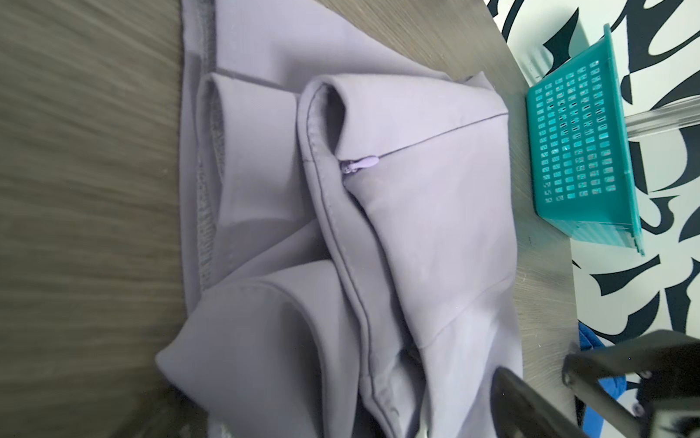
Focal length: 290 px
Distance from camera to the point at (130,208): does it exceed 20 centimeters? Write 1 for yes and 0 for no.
0
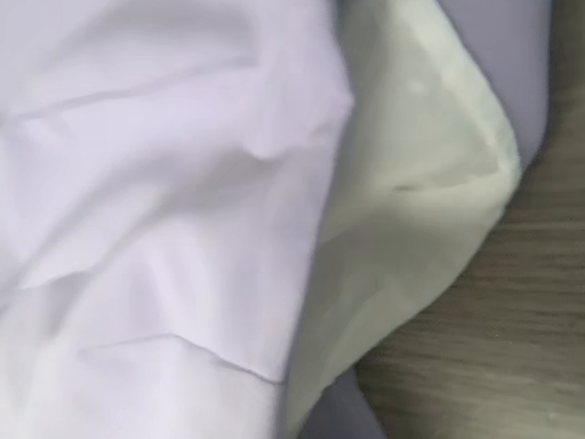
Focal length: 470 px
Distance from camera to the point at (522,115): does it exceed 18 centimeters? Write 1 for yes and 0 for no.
0
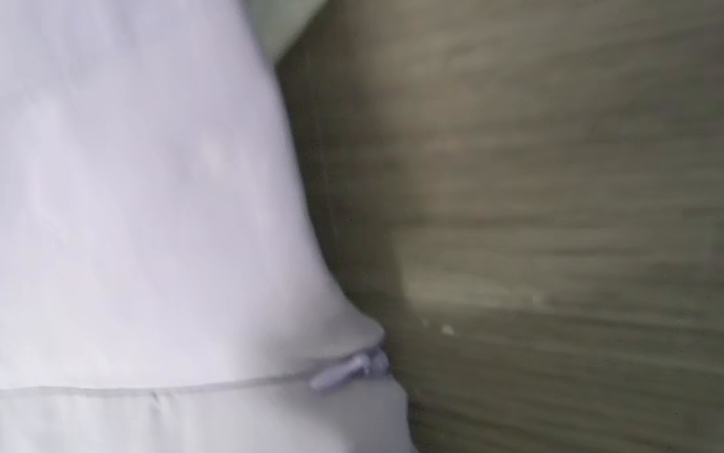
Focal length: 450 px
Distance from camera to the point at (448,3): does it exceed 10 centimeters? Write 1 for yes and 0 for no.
0
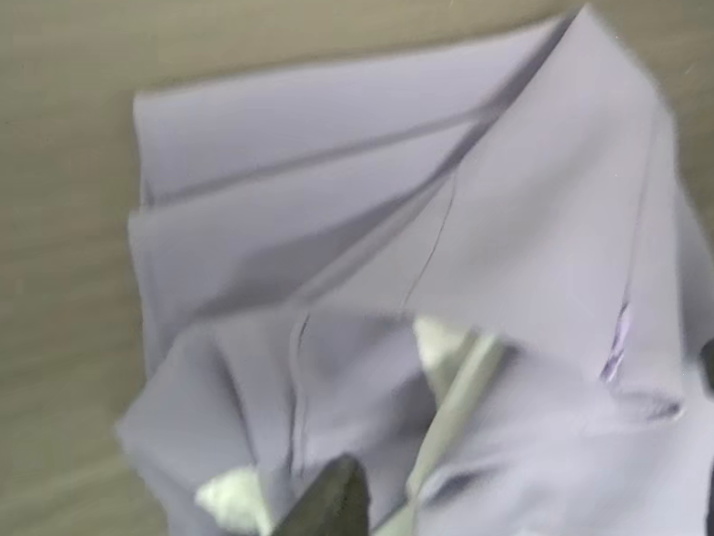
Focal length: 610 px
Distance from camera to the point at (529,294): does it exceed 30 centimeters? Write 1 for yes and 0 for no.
0
